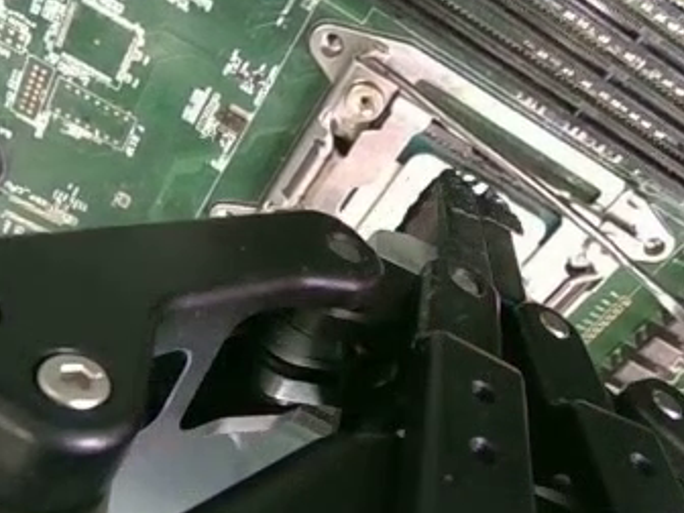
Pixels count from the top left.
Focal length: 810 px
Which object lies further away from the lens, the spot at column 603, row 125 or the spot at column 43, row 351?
spot at column 603, row 125
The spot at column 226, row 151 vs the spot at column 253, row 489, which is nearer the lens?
spot at column 253, row 489
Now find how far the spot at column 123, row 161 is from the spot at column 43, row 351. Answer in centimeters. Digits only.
14.1
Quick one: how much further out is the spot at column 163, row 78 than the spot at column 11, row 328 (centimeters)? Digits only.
11.9
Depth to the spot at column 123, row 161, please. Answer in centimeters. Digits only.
20.7
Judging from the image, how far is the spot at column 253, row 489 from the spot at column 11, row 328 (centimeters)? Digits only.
2.6
